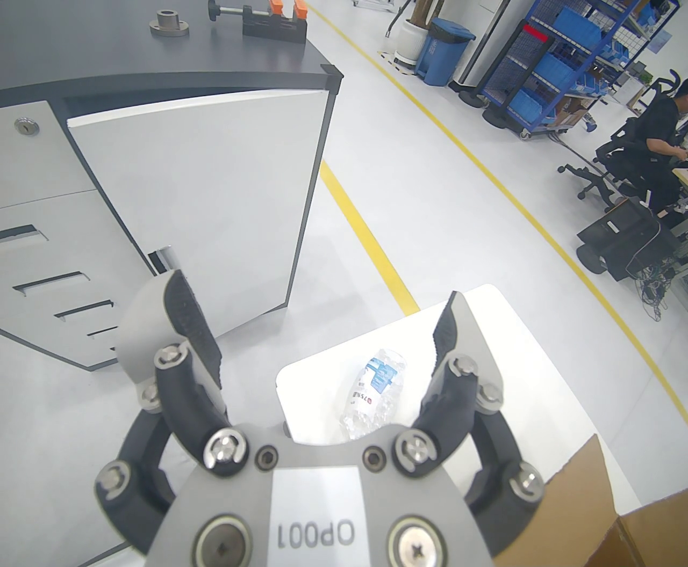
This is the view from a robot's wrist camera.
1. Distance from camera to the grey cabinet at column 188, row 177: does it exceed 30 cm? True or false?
true
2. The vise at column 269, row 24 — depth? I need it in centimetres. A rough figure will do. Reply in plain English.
From the lens, the vise at column 269, row 24 is about 36 cm away.
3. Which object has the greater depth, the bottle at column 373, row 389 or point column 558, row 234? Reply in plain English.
Between the bottle at column 373, row 389 and point column 558, row 234, the more distant from the lens is point column 558, row 234.
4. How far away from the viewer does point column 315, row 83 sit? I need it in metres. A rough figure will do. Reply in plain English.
The distance between the lens and point column 315, row 83 is 0.36 m.
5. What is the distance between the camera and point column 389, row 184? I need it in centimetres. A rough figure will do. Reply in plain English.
The depth of point column 389, row 184 is 175 cm.
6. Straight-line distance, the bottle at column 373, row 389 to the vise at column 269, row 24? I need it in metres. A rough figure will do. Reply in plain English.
Going straight from the bottle at column 373, row 389 to the vise at column 269, row 24 covers 0.58 m.
